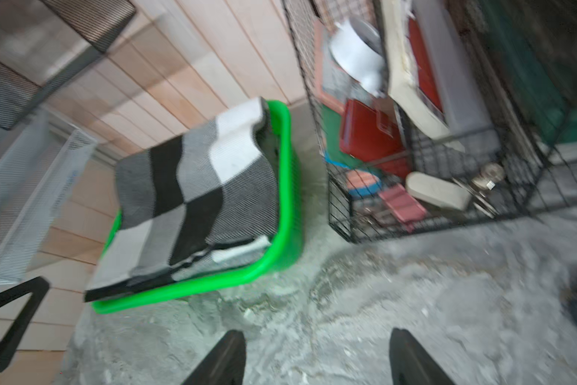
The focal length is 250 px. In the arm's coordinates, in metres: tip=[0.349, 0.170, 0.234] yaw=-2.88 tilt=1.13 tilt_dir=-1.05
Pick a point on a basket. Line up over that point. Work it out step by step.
Basket: at (287, 197)
Spot straight below the gripper: (425, 371)
Gap right in the image ≈ -0.109 m
Gap up in the image ≈ 0.166 m
Image right, in the arm's axes = (cos(yaw), sin(yaw)) = (cos(-2.88), sin(-2.88)) = (-0.966, -0.259)
Image up, in the arm's axes = (-sin(yaw), cos(yaw)) = (0.259, -0.966)
Move = gap right × image right + gap up × image up = -0.109 × (-0.966, -0.259) + 0.166 × (0.259, -0.966) = (0.148, -0.132) m
New position = tip + move = (0.349, 0.170) + (0.148, -0.132) = (0.497, 0.038) m
Length of the move = √(0.148² + (-0.132)²) = 0.198 m
Lined up to begin with (within 0.02 m)? 0.198 ≥ 0.02, so no
